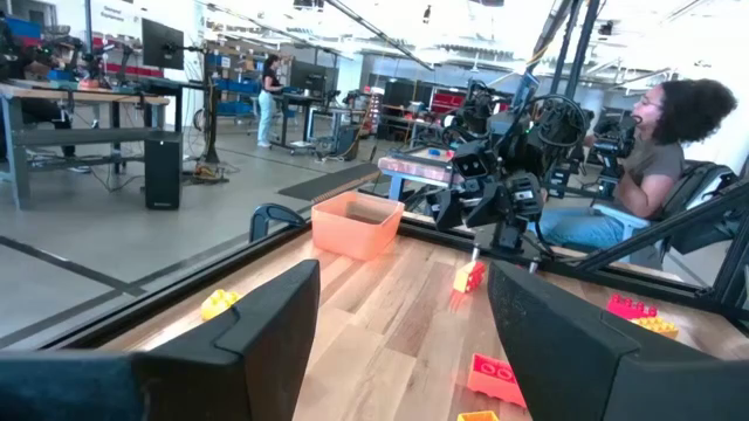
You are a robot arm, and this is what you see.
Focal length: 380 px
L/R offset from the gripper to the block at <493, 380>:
10 cm to the right.
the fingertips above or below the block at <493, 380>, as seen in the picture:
Above.
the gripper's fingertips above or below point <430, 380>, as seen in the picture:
Above.
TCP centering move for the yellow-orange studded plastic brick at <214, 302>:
19 cm to the left; 18 cm down.
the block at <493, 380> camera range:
36 cm.
